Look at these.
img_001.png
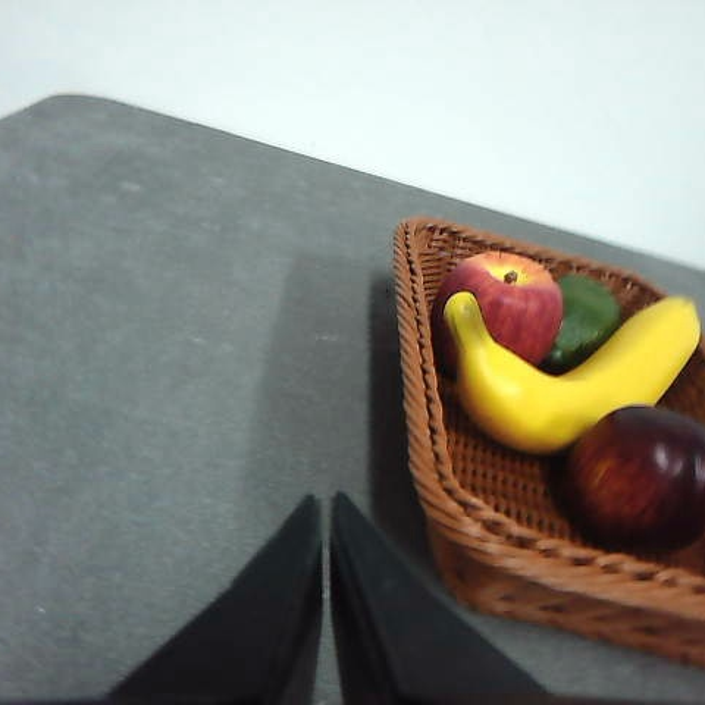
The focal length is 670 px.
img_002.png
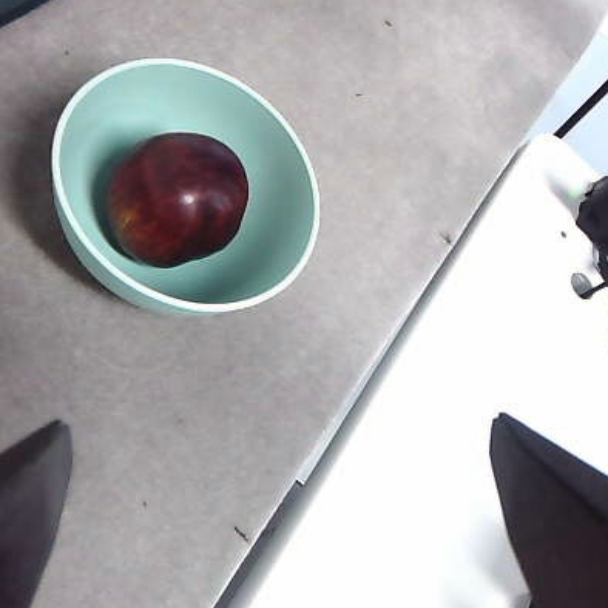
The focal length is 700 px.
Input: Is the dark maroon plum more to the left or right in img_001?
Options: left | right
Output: right
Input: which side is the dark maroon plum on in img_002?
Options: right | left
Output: left
